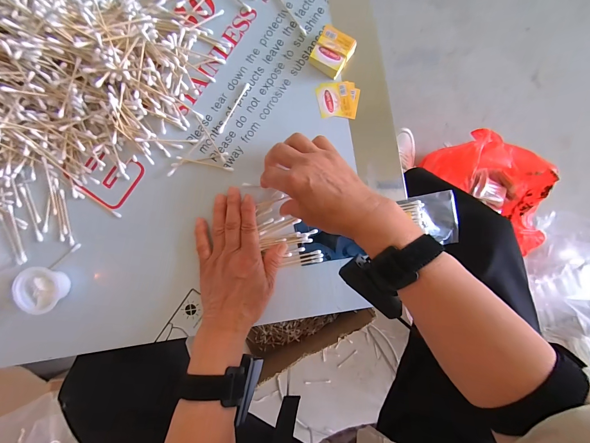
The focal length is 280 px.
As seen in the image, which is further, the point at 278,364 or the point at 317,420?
the point at 317,420

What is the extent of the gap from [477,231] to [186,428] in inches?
15.22

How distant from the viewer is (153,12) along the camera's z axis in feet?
1.153

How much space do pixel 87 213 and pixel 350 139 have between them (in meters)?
0.349

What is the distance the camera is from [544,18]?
0.782 m

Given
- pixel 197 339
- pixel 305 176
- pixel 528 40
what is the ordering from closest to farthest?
pixel 305 176 < pixel 197 339 < pixel 528 40

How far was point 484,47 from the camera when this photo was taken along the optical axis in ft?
2.557

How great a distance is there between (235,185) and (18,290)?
279 millimetres

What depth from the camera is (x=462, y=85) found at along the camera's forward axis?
800mm

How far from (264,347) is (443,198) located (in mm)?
631

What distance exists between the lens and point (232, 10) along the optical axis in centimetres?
35.4

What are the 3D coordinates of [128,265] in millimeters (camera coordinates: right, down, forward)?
(-215, 57, 357)

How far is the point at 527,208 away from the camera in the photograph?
668 millimetres

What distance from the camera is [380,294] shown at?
0.943ft

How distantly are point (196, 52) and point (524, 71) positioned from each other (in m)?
0.903

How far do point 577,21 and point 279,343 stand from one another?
1.235 metres

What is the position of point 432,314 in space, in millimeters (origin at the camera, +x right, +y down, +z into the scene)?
(113, 76, 226)

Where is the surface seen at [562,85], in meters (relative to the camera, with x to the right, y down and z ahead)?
(0.777, -0.395, 0.799)

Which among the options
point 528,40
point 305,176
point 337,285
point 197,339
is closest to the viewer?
point 305,176

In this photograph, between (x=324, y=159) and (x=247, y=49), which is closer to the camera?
(x=324, y=159)

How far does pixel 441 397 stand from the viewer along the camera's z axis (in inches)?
12.33

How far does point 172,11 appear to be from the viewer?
0.352 metres

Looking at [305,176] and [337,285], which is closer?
[305,176]
